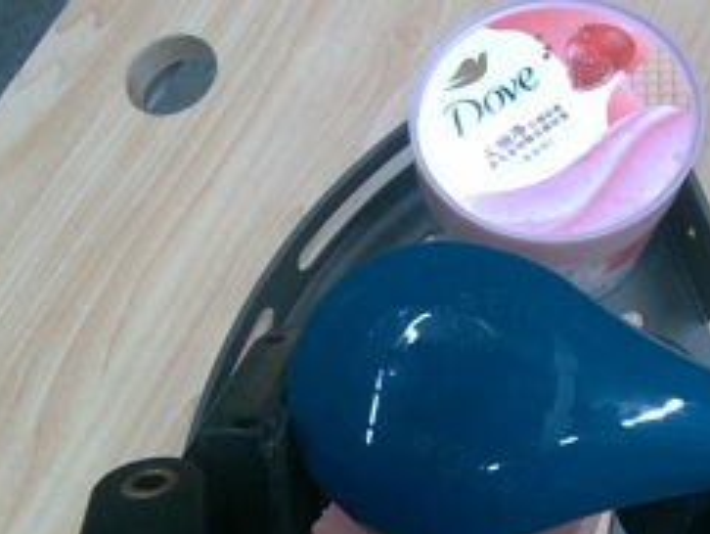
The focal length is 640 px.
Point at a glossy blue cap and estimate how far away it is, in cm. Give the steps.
Pixel: (500, 418)
Opposite edges: (293, 432), (662, 345)
Size in pixels = √((662 − 293)² + (432 − 345)²) = 379 px
Real size ≈ 4.8 cm
Depth = focal length × real size / size in pixels = 640 × 4.8 / 379 = 8.1 cm
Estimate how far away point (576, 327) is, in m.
0.078
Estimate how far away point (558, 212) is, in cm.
20.0
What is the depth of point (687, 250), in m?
0.250
